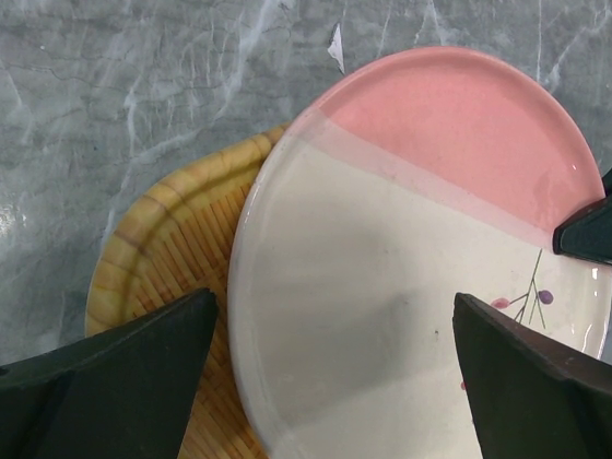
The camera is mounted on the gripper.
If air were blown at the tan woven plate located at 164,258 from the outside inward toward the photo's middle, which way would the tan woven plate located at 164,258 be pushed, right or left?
right

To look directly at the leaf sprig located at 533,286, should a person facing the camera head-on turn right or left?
left

